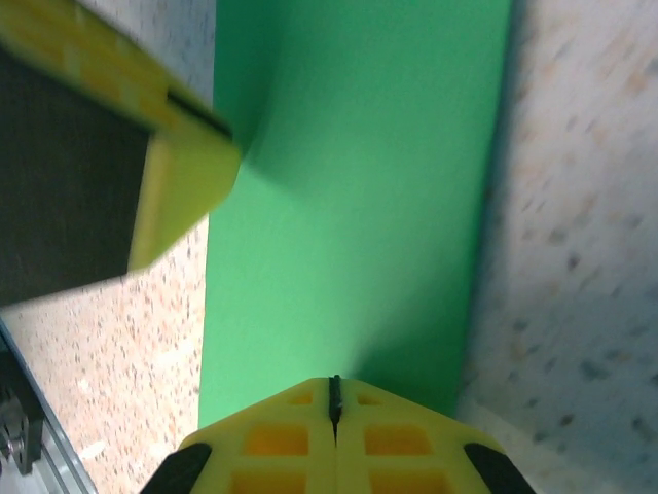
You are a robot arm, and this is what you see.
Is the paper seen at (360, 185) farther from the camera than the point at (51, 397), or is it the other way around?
point at (51, 397)

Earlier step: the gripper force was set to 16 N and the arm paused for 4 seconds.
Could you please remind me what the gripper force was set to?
The gripper force was set to 16 N.

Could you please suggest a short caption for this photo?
Gripper above a speckled surface

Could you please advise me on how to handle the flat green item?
Grip it gently by an edge so it doesn't bend or crease.

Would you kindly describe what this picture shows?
A yellow gripper is held over a flat green item on a speckled surface, with a blurry yellow and dark object at the upper left.

